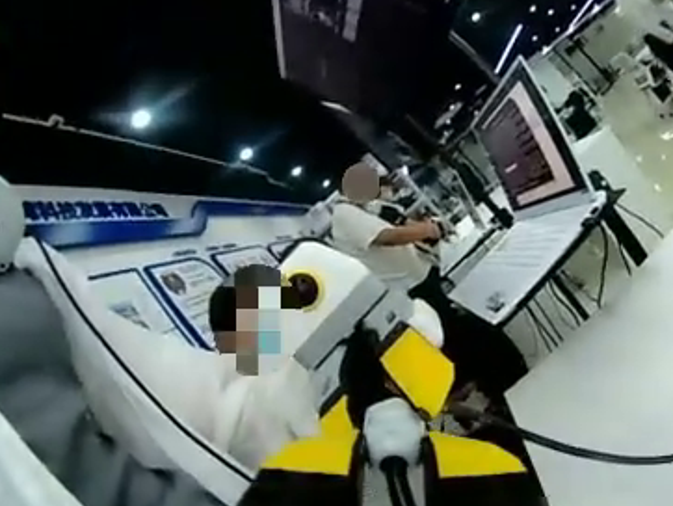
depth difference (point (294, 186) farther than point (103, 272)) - 2805mm
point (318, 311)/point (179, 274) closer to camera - Point (318, 311)
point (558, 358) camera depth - 524mm
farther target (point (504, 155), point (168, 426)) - Point (504, 155)
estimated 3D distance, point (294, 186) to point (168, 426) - 4601mm
